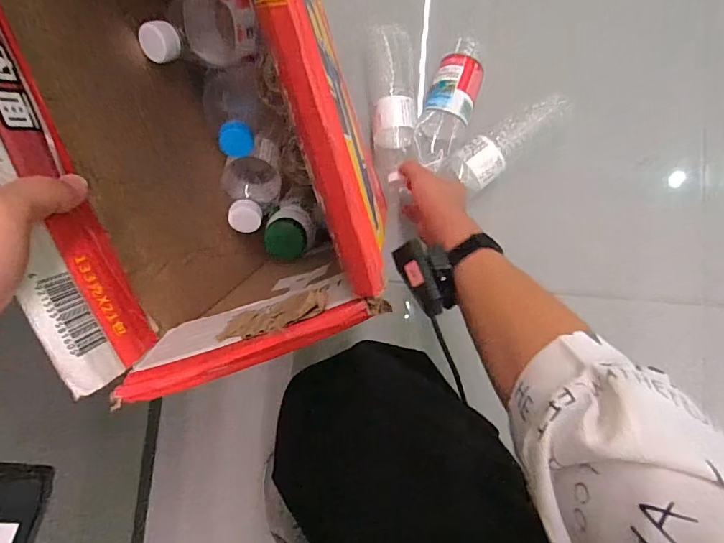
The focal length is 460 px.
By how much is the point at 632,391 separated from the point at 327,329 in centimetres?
16.7

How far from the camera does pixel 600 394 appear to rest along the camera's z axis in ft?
0.860

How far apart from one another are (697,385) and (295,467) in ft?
1.956

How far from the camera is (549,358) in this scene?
0.304 meters

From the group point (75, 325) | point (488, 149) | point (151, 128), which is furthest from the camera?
point (488, 149)

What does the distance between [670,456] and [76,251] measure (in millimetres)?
314

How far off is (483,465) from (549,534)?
0.135m

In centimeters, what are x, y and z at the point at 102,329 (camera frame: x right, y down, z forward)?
(-13.8, 3.1, 24.4)

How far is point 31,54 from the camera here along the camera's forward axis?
0.268m

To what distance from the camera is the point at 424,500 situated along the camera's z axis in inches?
15.28

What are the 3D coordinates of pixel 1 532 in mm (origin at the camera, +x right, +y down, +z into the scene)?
(-141, 102, 178)

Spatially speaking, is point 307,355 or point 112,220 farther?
point 307,355

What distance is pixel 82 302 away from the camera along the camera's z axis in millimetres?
239

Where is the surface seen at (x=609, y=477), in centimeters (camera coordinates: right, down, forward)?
(12.2, 10.2, 22.6)

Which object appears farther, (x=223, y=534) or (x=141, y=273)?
(x=223, y=534)

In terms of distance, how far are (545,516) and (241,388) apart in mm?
462

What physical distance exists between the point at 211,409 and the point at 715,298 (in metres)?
0.708

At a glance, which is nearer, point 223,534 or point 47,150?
point 47,150

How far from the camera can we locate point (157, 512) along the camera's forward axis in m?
0.620

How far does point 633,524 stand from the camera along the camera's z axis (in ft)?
0.664

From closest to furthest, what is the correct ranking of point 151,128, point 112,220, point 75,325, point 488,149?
point 75,325, point 112,220, point 151,128, point 488,149

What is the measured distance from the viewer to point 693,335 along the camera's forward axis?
0.663 metres

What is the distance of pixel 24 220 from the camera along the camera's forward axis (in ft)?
0.660
